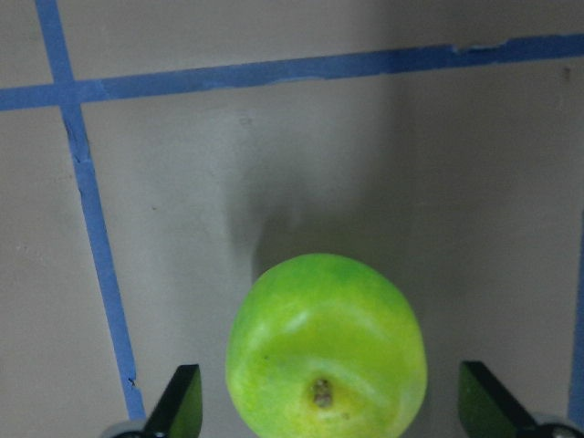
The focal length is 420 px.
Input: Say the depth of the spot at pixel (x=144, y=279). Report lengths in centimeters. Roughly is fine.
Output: Its depth is about 21 centimeters.
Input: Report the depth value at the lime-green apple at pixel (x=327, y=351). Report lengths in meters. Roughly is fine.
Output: About 0.15 meters from the camera.
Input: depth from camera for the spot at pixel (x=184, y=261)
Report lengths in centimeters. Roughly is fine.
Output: It's about 21 centimeters away.
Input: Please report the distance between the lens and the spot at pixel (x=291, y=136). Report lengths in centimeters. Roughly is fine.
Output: I'd estimate 19 centimeters.
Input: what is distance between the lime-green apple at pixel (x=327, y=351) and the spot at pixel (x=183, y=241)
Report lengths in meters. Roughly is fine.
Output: 0.09 meters or so.
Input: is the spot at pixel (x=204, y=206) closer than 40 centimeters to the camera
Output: Yes.
